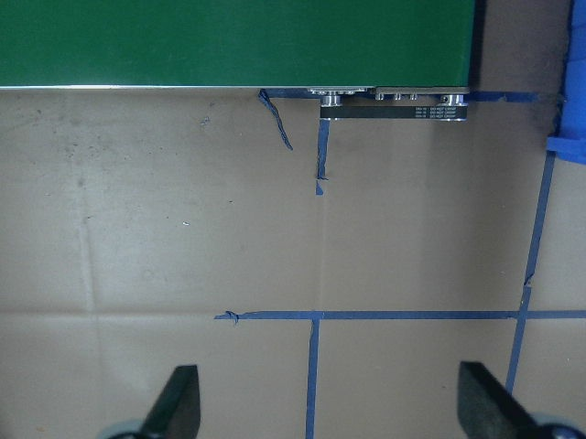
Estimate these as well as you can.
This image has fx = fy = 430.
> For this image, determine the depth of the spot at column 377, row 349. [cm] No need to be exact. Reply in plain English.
The spot at column 377, row 349 has a depth from the camera of 49 centimeters.
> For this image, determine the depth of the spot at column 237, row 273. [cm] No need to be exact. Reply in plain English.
The spot at column 237, row 273 has a depth from the camera of 46 centimeters.
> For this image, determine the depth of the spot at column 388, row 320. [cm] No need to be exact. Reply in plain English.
The spot at column 388, row 320 has a depth from the camera of 48 centimeters.
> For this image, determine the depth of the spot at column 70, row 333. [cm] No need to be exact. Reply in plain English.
The spot at column 70, row 333 has a depth from the camera of 47 centimeters.
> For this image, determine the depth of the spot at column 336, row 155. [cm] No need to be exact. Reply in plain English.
The spot at column 336, row 155 has a depth from the camera of 43 centimeters.
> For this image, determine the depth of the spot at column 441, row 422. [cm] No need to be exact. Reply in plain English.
The spot at column 441, row 422 has a depth from the camera of 52 centimeters.
